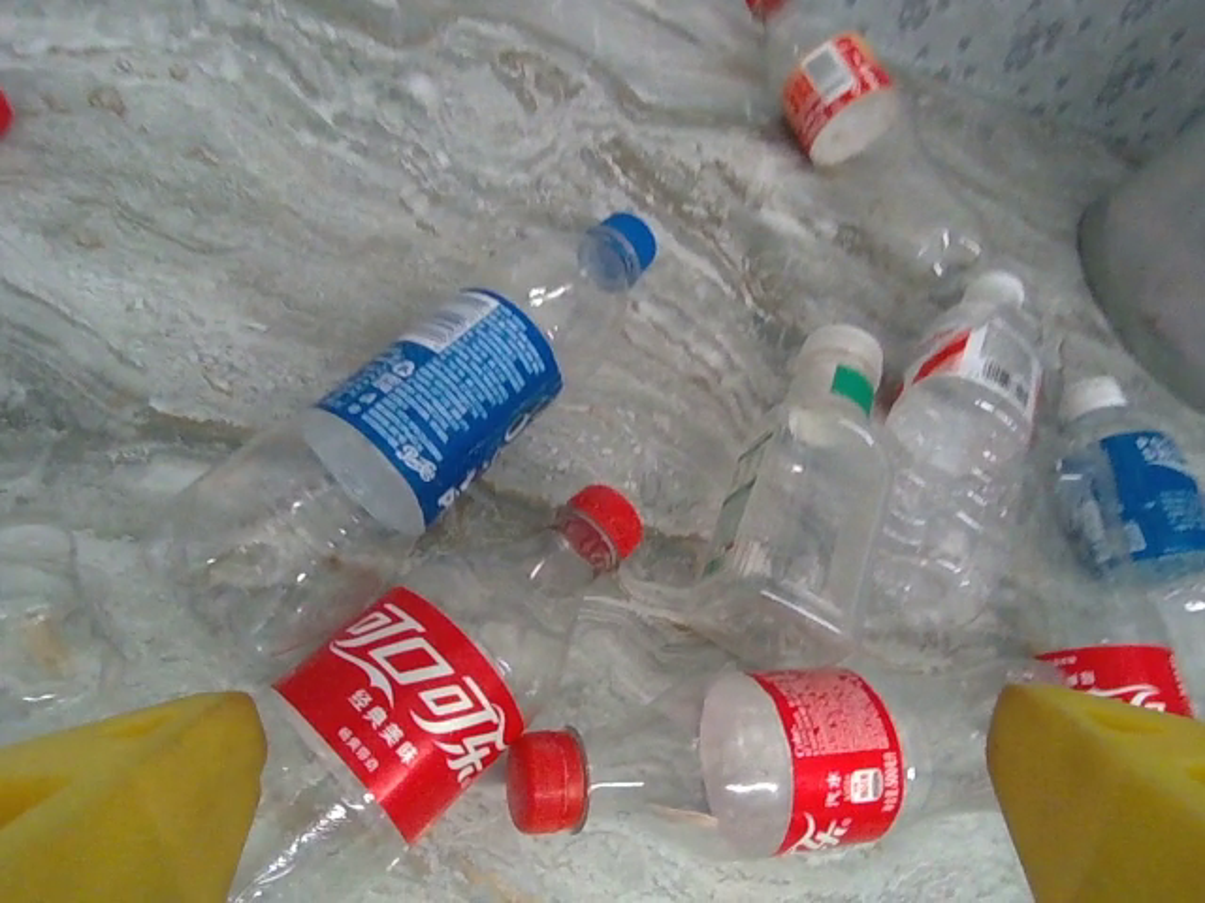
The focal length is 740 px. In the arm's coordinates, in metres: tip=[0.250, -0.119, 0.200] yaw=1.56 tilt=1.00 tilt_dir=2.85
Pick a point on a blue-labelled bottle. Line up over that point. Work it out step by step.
Blue-labelled bottle: pixel (443, 405)
Where the gripper would land: (435, 791)
Gap right in the image ≈ -0.011 m
Gap up in the image ≈ 0.116 m
Image right, in the arm's axes = (cos(yaw), sin(yaw)) = (cos(1.56), sin(1.56)) = (0.011, 1.000)
Image up, in the arm's axes = (-sin(yaw), cos(yaw)) = (-1.000, 0.011)
Move = gap right · image right + gap up · image up = -0.011 · (0.011, 1.000) + 0.116 · (-1.000, 0.011) = (-0.116, -0.010) m
Target = tip + move = (0.250, -0.119) + (-0.116, -0.010) = (0.134, -0.129) m
Distance to move = √((-0.116)² + (-0.010)²) = 0.116 m
Lined up already (within 0.02 m)? 0.116 ≥ 0.02, so no
